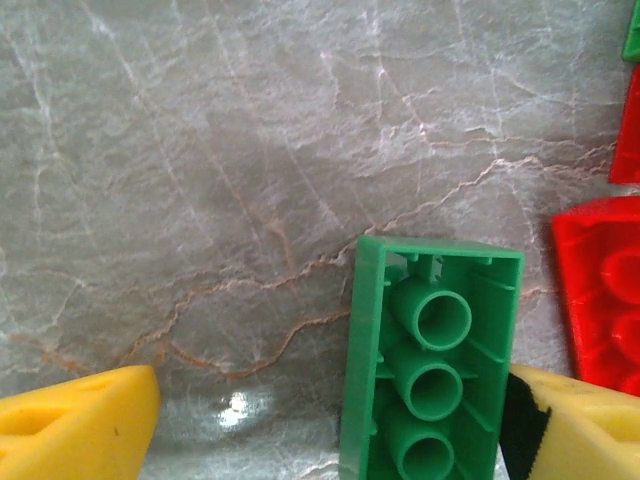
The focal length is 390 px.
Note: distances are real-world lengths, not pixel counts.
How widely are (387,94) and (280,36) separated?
0.095 feet

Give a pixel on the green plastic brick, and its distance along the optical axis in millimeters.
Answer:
[430, 370], 92 millimeters

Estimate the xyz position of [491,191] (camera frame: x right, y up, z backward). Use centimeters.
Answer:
(4.7, 1.3, -10.4)

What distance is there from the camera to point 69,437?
0.07 metres

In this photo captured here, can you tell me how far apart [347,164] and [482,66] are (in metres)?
0.04

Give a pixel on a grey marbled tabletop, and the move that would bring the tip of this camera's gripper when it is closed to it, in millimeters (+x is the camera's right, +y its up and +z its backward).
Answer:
(200, 200), offset (-29, 44, 0)

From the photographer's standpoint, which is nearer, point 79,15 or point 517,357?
point 79,15

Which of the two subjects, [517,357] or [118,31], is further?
[517,357]

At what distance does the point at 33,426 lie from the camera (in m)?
0.07

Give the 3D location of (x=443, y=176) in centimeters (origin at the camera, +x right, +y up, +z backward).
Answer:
(3.3, 1.7, -10.1)

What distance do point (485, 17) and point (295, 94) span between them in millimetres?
52

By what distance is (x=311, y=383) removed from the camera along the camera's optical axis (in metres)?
0.10

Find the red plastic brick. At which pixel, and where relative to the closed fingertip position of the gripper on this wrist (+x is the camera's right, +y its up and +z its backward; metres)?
(601, 290), offset (0.073, 0.022, -0.007)

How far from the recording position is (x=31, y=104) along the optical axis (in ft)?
0.28

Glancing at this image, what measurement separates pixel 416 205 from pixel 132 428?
0.278 feet

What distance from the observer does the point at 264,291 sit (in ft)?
0.32

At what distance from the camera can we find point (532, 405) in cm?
7.4

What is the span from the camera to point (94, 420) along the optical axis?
7.3 cm

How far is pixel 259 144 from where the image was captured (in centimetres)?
9.4
